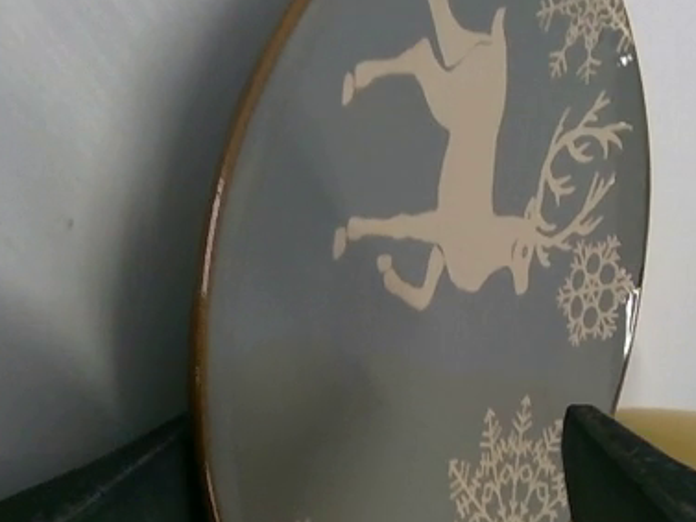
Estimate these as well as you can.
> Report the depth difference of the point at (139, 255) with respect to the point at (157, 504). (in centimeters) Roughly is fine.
2 centimetres
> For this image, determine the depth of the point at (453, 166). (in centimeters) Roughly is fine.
19 centimetres
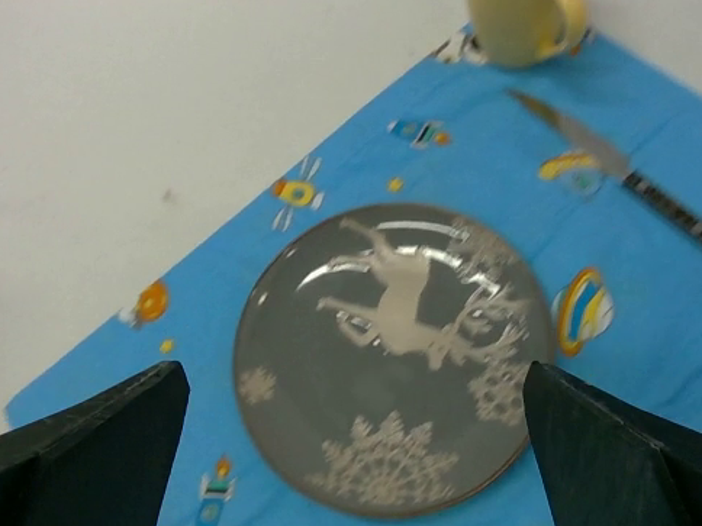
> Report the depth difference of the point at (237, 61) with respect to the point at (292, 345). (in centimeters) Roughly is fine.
14 centimetres
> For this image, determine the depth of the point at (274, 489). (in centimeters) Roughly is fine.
37 centimetres
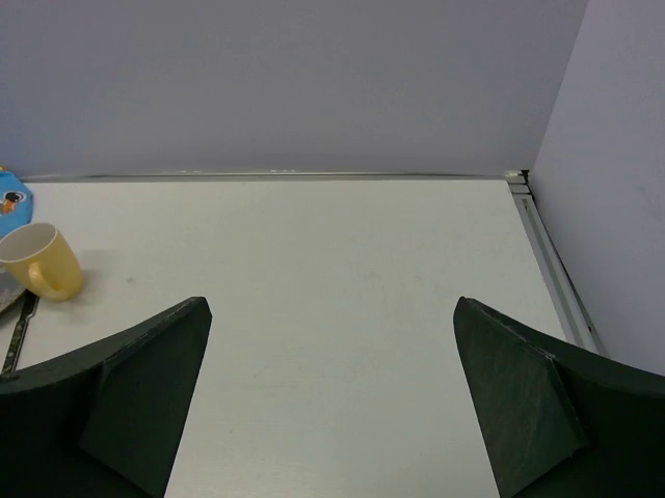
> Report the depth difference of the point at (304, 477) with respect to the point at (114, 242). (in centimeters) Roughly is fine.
-28 centimetres
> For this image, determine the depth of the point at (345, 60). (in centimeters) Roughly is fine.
66 centimetres
